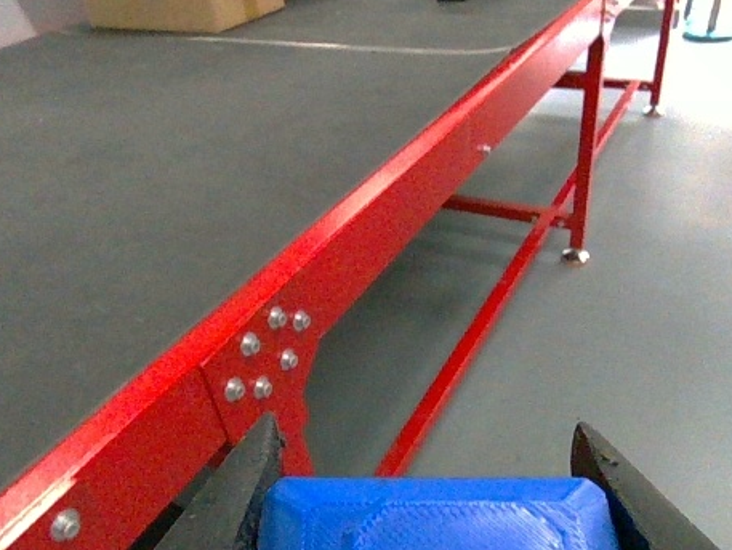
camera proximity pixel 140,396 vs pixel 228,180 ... Pixel 140,396.
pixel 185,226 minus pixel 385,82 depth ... -34.7 centimetres.
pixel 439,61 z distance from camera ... 112.7 centimetres.
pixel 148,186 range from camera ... 82.1 centimetres.
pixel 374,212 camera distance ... 72.5 centimetres.
